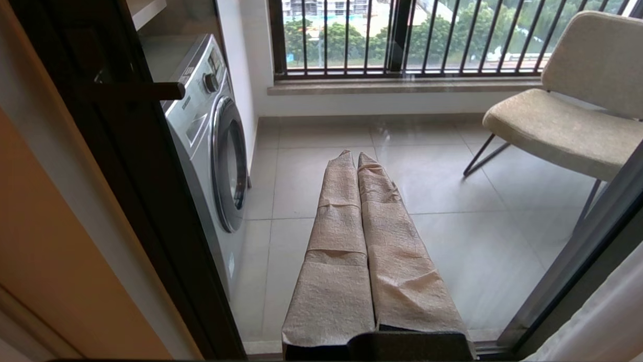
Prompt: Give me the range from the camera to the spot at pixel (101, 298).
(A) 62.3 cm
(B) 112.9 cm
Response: A

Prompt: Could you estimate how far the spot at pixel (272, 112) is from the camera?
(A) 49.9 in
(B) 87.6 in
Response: B

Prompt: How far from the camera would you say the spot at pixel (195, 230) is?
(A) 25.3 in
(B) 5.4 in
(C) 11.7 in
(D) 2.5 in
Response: A

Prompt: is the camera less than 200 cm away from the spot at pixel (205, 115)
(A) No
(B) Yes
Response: B

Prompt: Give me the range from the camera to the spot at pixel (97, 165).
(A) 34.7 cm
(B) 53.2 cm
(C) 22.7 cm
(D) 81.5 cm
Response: B

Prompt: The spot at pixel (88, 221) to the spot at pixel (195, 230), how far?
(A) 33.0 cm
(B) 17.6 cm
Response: B

